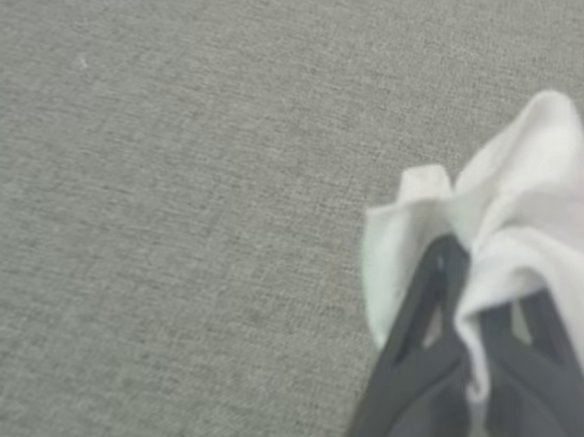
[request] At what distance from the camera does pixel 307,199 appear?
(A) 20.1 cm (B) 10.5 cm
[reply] A
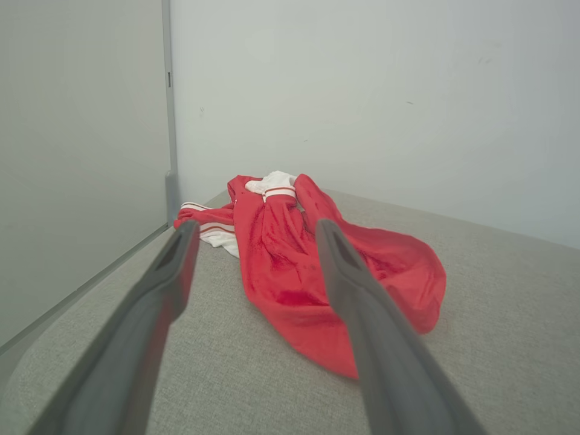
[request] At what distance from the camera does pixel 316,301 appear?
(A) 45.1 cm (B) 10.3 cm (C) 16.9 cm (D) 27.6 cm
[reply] D
